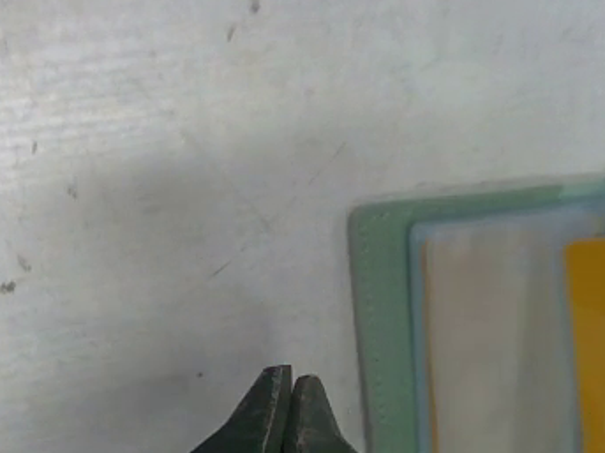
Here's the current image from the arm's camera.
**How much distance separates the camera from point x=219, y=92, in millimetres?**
166

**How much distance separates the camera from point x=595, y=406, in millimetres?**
181

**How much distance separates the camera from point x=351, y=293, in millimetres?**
177

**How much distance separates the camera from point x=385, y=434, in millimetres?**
182

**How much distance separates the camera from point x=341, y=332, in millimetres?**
177

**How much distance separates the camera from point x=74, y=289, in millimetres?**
159

